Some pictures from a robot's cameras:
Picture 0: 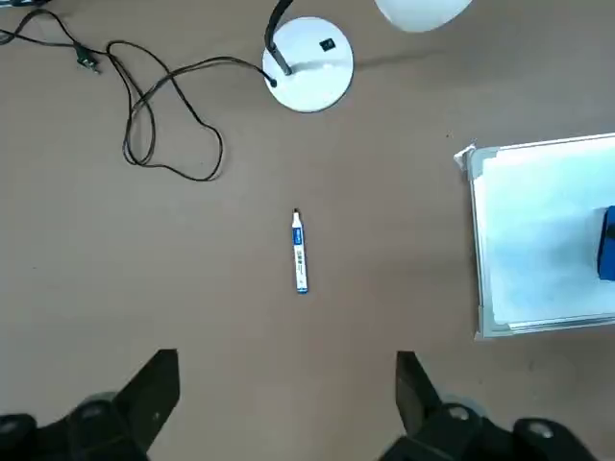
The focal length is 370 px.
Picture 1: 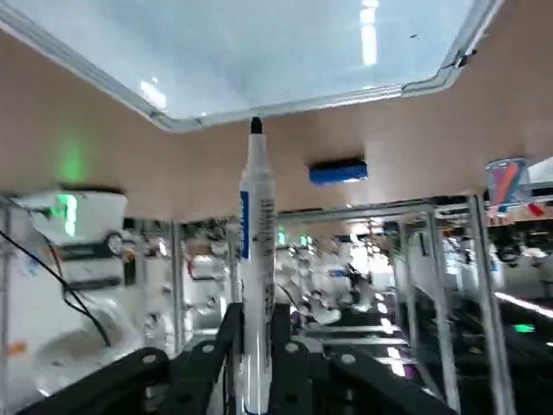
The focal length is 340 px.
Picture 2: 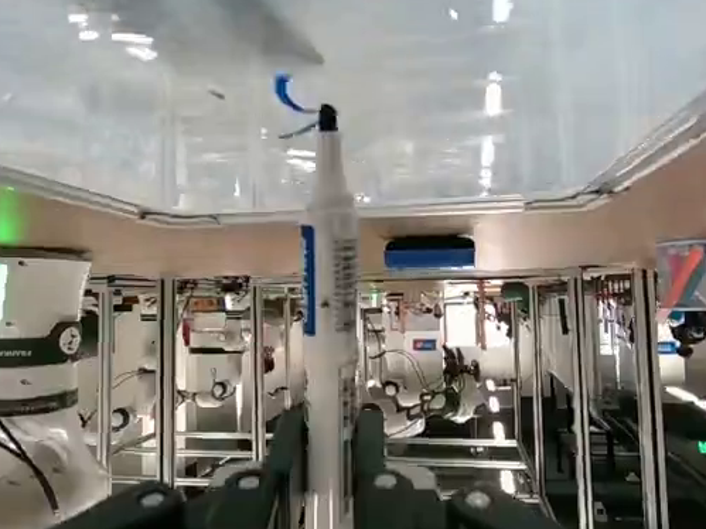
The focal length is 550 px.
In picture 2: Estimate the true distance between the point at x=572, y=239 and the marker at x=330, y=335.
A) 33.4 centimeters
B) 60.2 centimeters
B
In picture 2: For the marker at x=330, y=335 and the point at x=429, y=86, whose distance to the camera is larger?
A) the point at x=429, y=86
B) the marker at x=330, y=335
A
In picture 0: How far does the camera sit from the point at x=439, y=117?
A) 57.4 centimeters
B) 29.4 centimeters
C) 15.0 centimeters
A
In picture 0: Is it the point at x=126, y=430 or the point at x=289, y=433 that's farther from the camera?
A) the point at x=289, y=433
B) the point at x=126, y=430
A
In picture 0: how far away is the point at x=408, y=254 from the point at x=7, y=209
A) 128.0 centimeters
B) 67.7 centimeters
B
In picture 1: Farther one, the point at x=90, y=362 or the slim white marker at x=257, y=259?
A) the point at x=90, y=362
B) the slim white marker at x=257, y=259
A
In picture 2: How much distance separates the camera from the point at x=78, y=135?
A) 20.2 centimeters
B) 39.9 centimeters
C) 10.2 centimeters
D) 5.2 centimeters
A
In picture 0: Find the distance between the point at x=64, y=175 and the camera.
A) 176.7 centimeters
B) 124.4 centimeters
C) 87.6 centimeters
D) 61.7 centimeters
D
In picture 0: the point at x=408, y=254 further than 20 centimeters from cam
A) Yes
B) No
A
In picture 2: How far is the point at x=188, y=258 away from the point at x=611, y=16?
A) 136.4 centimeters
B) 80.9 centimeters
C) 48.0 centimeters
B
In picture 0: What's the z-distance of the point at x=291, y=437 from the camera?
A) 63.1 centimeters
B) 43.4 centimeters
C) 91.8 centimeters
A
